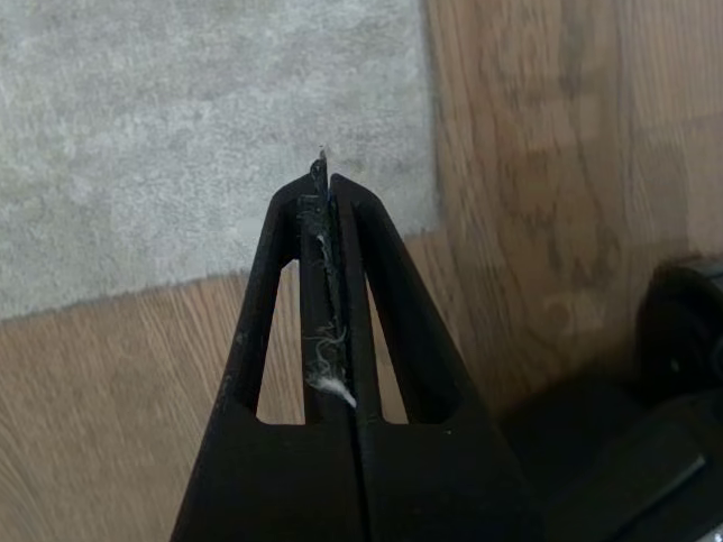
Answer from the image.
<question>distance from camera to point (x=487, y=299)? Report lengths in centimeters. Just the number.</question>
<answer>59.5</answer>
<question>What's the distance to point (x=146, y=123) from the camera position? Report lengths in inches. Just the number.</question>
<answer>18.4</answer>
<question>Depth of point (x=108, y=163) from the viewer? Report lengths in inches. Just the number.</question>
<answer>18.7</answer>
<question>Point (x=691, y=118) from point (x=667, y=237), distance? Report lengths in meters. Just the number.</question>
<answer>0.095</answer>
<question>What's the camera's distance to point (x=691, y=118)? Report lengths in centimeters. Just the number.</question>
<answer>55.6</answer>
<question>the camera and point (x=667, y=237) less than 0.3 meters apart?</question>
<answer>no</answer>
